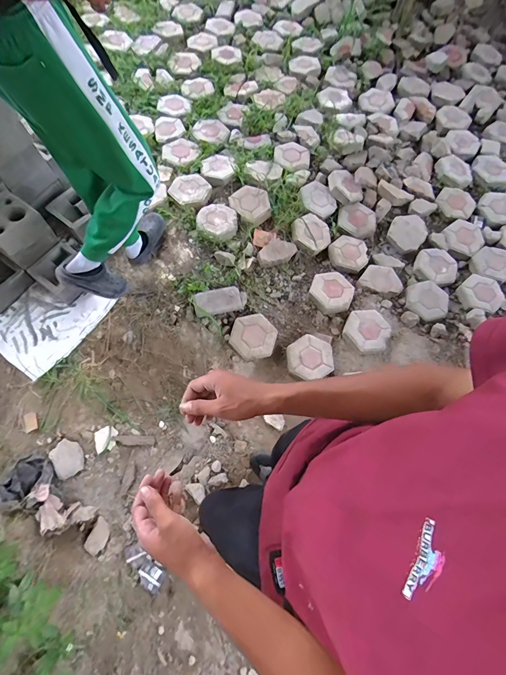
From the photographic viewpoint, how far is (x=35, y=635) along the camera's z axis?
94.1 cm

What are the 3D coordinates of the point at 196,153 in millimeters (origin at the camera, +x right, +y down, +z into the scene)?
(-302, -983, 1776)

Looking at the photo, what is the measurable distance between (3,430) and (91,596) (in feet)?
2.235

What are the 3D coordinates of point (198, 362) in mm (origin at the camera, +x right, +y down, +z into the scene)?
(-239, 111, 1468)

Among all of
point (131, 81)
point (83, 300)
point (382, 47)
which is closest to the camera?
point (83, 300)

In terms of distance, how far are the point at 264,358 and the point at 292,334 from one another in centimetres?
18.2

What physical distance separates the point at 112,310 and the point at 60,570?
981mm

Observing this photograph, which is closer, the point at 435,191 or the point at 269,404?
the point at 269,404

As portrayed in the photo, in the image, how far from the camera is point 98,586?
3.737ft

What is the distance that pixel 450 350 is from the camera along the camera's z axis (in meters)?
1.633

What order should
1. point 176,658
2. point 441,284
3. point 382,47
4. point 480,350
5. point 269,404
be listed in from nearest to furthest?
point 480,350 < point 269,404 < point 176,658 < point 441,284 < point 382,47

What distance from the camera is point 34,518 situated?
1.161 metres

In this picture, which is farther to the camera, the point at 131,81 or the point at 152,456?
the point at 131,81

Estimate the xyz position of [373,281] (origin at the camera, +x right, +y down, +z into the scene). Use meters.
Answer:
(0.593, -0.275, 1.641)

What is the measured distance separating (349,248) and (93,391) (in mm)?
1373

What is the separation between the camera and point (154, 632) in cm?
115.4

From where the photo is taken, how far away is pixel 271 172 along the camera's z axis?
1682 millimetres

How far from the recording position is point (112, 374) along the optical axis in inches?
54.00

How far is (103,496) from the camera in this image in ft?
4.091

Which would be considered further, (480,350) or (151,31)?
(151,31)

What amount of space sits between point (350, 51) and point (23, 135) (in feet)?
6.478

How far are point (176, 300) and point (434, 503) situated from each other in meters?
1.378

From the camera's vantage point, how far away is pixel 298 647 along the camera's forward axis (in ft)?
1.159
